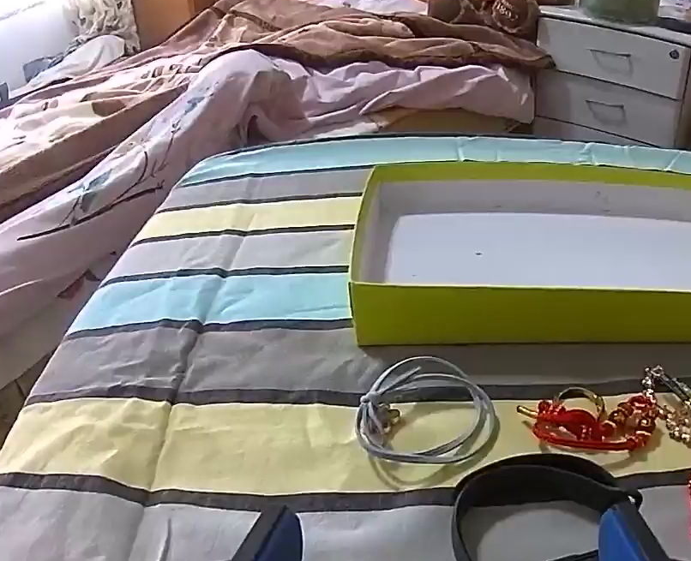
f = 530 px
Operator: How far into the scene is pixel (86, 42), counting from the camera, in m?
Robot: 2.283 m
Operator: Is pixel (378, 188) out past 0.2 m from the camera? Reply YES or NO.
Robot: YES
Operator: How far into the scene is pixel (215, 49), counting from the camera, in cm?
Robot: 172.3 cm
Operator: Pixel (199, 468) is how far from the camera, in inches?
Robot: 7.8 in
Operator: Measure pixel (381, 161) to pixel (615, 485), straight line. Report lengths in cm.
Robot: 33.4 cm
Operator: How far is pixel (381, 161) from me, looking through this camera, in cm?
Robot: 43.4 cm
